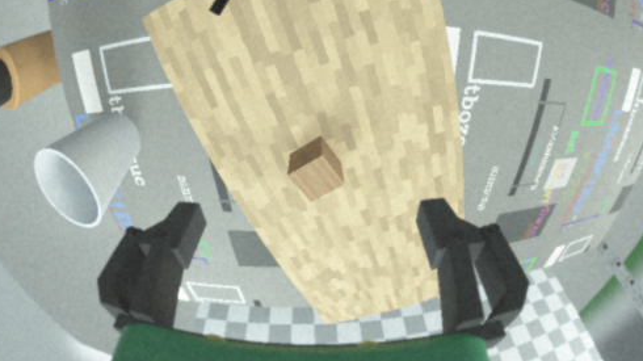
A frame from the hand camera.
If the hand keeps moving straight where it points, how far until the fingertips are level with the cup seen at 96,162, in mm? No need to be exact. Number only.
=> 77
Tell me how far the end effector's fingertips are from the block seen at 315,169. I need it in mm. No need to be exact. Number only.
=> 146
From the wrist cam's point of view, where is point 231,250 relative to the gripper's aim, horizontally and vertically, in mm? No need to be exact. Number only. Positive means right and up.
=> [-125, -228]
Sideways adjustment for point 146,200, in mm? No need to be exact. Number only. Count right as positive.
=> -227
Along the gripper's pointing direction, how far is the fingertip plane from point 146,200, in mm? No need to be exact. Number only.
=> 158
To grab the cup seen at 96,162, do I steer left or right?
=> left
